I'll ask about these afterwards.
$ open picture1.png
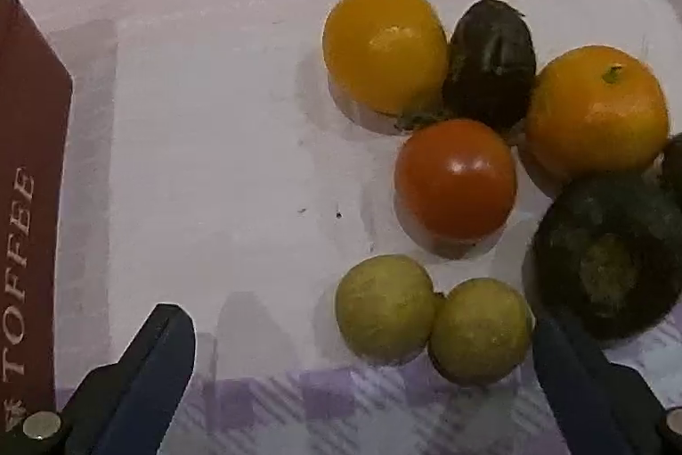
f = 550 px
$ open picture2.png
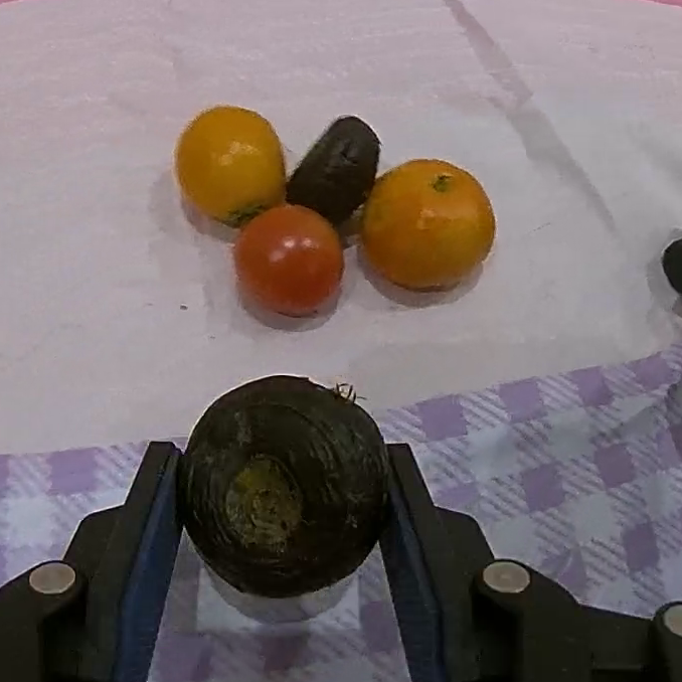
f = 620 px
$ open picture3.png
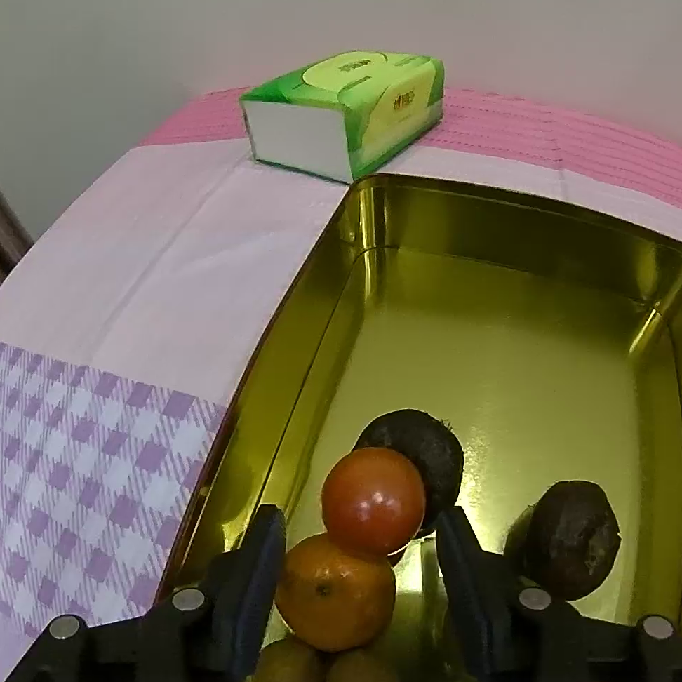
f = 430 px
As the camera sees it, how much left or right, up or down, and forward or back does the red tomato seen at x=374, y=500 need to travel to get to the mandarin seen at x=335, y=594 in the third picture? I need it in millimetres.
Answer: 11 mm left / 29 mm down / 5 mm forward
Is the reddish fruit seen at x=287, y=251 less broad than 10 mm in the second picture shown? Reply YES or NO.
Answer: NO
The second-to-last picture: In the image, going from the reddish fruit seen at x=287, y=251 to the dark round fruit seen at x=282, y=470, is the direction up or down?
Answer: down
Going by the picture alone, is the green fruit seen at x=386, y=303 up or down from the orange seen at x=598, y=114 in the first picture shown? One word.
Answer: down
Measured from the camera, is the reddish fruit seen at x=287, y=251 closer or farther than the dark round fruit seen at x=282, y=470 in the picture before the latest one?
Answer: farther
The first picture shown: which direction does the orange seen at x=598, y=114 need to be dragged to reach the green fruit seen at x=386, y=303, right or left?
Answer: left
